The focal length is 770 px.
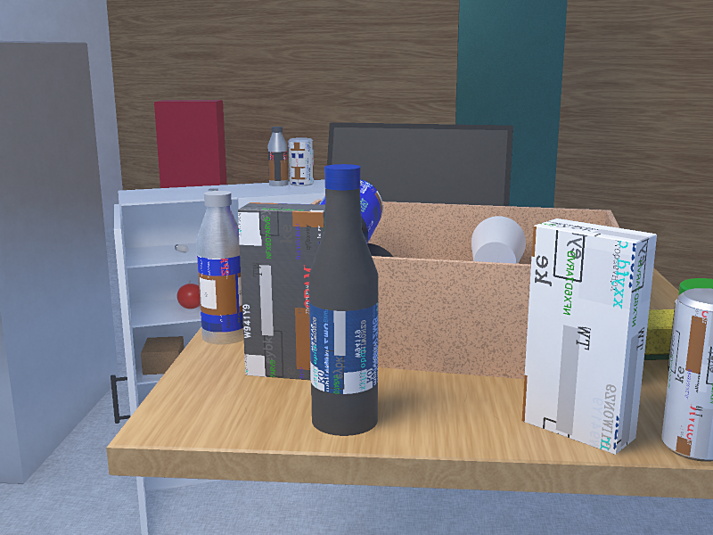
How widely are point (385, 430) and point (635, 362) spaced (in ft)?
0.720

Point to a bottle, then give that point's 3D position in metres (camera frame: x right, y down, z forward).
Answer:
(219, 272), at (-0.153, 0.005, 0.863)

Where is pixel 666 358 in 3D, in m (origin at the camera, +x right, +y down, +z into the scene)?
(0.335, 0.098, 0.837)

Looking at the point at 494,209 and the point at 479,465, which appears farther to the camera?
the point at 494,209

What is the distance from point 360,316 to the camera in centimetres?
65.0

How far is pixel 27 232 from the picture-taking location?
6.830ft

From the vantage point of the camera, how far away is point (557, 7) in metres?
2.109

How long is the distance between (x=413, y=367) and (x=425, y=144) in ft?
2.046

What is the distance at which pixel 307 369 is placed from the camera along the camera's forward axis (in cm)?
78.6

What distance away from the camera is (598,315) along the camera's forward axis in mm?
627

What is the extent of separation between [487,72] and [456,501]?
1.168m

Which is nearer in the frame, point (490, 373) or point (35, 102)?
point (490, 373)

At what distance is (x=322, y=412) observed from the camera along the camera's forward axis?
2.223ft

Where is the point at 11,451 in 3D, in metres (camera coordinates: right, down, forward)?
(-0.921, 0.491, 2.064)

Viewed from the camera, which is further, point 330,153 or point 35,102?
point 35,102

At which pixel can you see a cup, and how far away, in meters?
(498,241), 0.906 meters

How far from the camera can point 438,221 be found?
106.6cm

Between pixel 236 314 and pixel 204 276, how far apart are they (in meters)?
0.056

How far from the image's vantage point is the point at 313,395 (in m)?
0.685

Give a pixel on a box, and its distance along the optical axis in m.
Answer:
[277,285], 0.768 m
